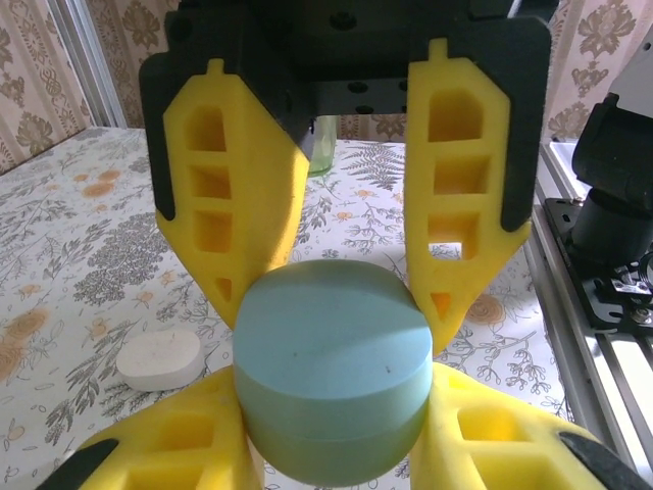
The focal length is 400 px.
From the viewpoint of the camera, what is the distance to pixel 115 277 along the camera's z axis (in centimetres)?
38.9

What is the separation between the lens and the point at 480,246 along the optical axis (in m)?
0.08

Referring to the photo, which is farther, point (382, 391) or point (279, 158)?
point (279, 158)

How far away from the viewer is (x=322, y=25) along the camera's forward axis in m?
0.10

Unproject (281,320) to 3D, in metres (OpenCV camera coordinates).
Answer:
(-0.010, 0.015, 0.080)

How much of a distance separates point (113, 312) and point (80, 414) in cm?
9.8

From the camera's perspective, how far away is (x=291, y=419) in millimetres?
64

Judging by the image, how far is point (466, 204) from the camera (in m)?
0.08

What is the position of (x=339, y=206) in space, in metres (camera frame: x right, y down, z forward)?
(0.011, -0.047, 0.482)

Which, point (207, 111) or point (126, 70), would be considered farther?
point (126, 70)

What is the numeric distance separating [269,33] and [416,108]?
48 millimetres

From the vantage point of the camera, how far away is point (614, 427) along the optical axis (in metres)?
0.26

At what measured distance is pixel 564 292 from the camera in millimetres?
358

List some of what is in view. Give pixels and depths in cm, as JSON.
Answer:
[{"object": "white case", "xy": [158, 359], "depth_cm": 27.9}]

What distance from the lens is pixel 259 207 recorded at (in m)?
0.10

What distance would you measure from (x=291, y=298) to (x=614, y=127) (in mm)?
338

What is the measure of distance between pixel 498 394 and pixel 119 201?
21.00 inches

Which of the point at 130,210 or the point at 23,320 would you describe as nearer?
the point at 23,320
